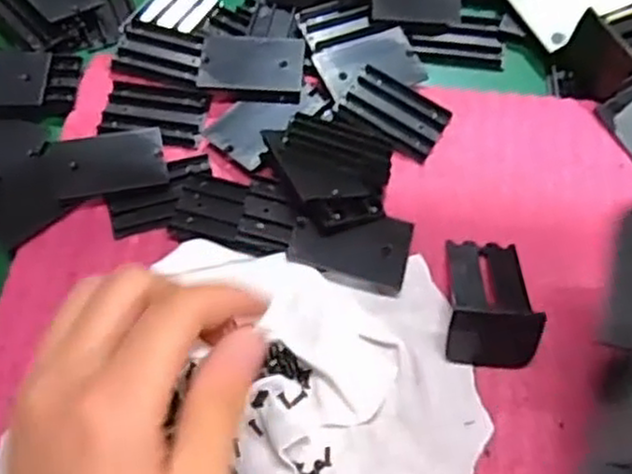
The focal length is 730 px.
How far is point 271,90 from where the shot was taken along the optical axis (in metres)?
0.380

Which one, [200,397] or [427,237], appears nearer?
[200,397]

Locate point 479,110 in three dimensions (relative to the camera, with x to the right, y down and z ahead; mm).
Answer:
(88, -68, 395)

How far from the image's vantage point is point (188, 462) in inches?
8.69

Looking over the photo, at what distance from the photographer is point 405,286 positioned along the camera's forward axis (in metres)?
0.345

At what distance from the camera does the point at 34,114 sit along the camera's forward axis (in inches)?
15.29

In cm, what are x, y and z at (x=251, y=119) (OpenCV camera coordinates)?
(-3.4, -6.1, 38.1)

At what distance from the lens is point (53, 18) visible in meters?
0.404

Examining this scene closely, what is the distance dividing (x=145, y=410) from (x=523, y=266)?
0.206 metres

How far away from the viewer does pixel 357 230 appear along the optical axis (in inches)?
13.51

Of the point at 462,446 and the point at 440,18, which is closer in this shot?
the point at 462,446

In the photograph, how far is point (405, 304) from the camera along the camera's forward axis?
341 mm

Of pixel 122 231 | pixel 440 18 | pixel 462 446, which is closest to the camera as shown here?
pixel 462 446

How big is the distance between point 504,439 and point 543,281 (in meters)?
0.078

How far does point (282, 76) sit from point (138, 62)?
84 mm

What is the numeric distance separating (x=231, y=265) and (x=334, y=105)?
10.4 centimetres

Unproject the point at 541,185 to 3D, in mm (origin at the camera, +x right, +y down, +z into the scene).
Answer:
(115, -26, 374)

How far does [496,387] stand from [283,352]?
3.77 inches

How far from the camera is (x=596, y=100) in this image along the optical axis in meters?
0.396

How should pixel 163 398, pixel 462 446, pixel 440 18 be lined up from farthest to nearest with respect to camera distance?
1. pixel 440 18
2. pixel 462 446
3. pixel 163 398

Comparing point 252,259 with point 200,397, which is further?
point 252,259

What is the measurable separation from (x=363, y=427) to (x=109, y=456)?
5.48 inches

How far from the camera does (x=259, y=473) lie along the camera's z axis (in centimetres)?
30.4
